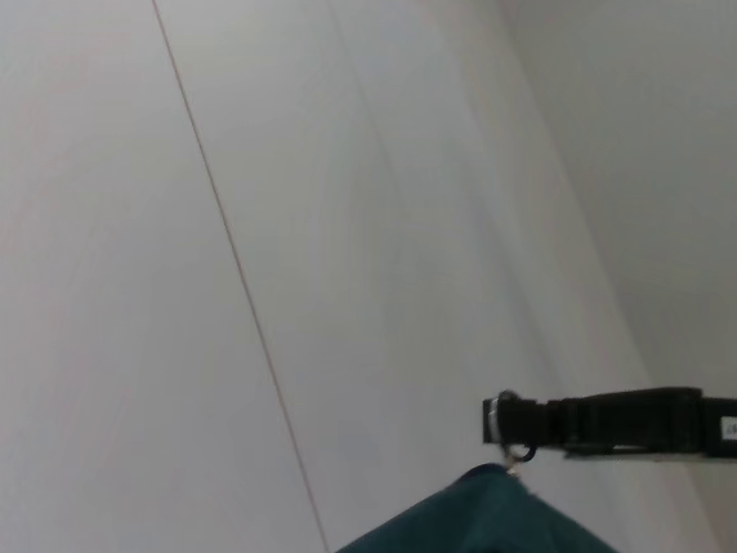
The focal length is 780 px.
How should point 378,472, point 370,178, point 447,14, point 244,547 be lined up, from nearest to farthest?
1. point 244,547
2. point 378,472
3. point 370,178
4. point 447,14

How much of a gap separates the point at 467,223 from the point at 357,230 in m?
0.314

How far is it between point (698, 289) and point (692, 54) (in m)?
0.495

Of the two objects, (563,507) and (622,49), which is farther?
(622,49)

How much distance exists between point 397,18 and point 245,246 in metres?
0.685

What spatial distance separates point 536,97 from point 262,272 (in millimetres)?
1218

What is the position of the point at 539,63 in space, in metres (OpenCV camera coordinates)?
(0.391, -0.488, 1.813)

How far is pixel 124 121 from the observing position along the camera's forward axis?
70.3cm

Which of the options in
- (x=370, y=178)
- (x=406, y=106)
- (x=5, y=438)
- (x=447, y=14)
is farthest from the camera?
(x=447, y=14)

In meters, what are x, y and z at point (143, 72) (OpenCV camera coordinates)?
(-0.212, -0.192, 0.748)

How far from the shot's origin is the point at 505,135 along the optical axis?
4.983 feet

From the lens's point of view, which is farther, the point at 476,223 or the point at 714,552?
the point at 714,552

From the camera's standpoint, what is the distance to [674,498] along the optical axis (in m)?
1.505

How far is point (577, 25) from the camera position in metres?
1.778

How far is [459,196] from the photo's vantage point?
1.226 meters

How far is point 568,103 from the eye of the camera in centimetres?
178.1

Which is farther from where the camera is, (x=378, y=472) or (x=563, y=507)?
(x=563, y=507)

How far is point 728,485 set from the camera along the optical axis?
1.614 meters

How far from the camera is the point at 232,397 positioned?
677mm

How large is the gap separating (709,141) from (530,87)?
0.401 metres

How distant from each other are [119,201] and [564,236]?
3.578 ft

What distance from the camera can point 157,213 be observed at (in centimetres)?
69.2

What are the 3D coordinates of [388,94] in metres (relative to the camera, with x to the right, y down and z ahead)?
(0.029, -0.267, 1.159)
